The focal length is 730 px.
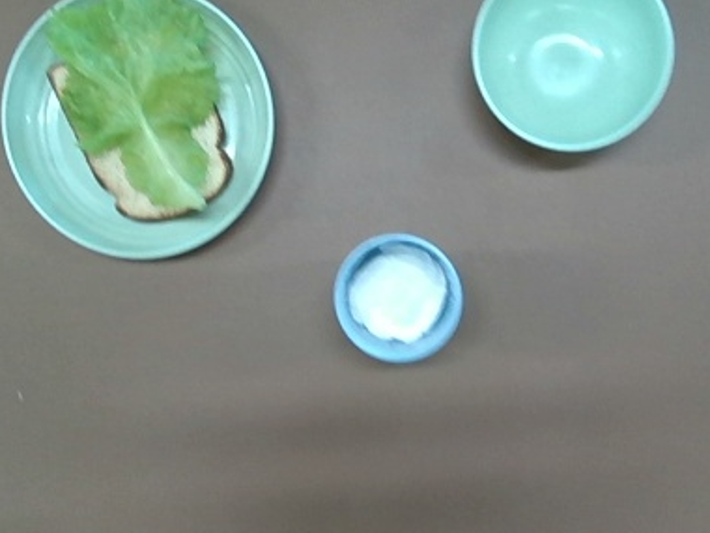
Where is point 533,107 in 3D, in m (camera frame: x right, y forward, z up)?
(0.132, 0.533, 0.116)

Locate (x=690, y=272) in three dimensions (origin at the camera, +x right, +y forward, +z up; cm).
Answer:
(25.5, 53.4, -0.4)

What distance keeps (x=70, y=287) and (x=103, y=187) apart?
8.4cm

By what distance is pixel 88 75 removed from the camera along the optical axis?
21.05 inches

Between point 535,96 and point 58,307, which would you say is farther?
point 58,307

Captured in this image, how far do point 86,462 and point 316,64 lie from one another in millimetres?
357

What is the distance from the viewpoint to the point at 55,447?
57.7 centimetres

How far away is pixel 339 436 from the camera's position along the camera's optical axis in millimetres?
558

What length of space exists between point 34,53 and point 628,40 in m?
0.429

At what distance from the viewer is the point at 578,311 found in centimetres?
54.2

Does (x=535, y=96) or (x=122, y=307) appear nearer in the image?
(x=535, y=96)

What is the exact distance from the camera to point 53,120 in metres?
0.561

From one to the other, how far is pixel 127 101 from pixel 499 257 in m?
0.291

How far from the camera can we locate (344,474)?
557 mm

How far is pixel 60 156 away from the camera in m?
0.561

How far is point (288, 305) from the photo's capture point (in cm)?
56.1

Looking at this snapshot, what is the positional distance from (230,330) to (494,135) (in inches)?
9.83

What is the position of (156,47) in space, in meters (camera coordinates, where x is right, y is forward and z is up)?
(-0.140, 0.535, 0.154)

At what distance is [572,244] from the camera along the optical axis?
543 millimetres

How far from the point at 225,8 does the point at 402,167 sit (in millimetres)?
179
